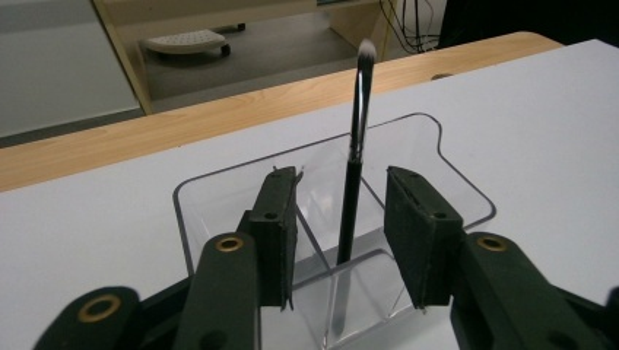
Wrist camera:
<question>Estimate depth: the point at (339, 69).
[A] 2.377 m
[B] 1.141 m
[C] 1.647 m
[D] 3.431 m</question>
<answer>C</answer>
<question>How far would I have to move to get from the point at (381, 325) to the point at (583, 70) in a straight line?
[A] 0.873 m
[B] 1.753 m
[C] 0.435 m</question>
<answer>C</answer>
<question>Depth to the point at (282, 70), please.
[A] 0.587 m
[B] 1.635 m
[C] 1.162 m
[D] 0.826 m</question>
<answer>B</answer>
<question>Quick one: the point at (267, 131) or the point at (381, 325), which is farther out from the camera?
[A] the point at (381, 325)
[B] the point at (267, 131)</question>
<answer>B</answer>
